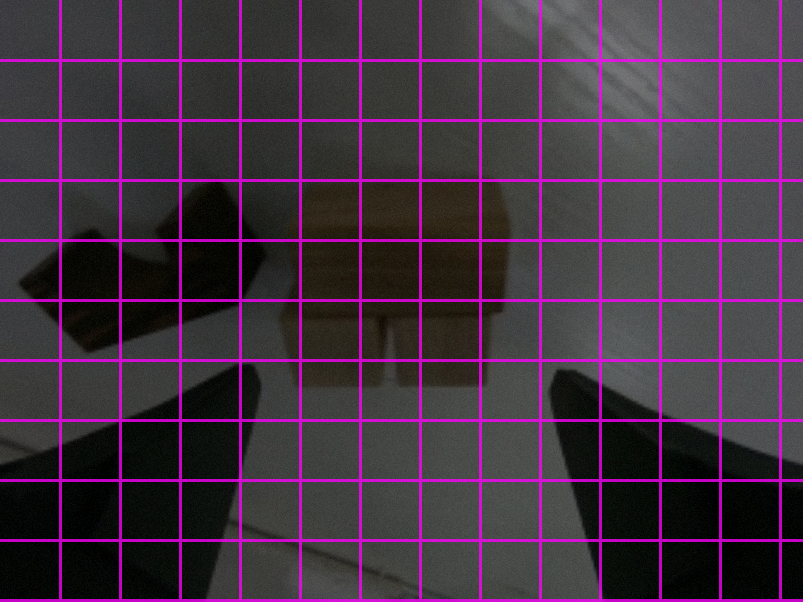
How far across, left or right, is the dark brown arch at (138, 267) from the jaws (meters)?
Left 0.088 m
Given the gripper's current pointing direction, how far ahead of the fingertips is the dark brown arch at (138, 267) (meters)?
0.038 m
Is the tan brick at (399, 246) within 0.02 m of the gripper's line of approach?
No
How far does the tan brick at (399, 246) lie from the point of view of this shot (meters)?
0.131 m
